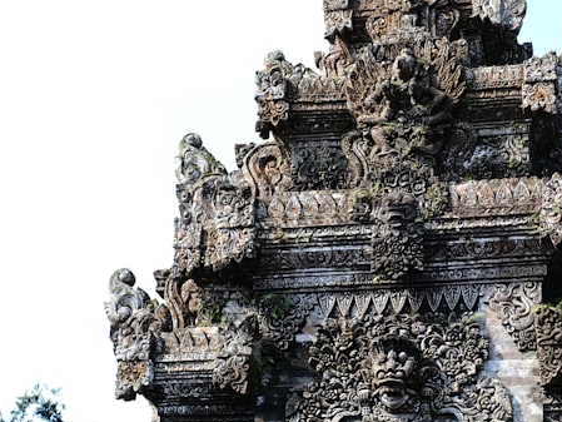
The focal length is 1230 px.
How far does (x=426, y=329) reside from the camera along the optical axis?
41.0ft

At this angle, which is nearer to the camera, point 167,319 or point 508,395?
point 508,395

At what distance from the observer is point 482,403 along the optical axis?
12029 millimetres

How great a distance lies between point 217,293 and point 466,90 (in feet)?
11.9

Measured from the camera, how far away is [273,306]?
43.1 feet

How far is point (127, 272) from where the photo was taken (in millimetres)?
13692

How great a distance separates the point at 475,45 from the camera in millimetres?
15511

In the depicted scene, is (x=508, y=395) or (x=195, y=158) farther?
(x=195, y=158)

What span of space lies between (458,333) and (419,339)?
15.8 inches

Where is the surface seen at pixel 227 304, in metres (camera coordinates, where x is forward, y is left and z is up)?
(13.52, 0.58, -1.02)

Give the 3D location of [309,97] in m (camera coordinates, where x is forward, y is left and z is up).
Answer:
(14.56, -0.34, 1.34)

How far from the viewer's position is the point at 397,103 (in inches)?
547

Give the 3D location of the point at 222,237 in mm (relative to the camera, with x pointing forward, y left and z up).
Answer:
(13186, 616, -279)

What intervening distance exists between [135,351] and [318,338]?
1.88 metres

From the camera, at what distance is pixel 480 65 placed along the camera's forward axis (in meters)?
15.4

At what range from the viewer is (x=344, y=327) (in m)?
12.8

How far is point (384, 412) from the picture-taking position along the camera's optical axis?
484 inches

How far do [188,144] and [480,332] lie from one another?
4153mm

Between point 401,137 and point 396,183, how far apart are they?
0.64 metres

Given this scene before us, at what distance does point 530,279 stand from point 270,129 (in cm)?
387
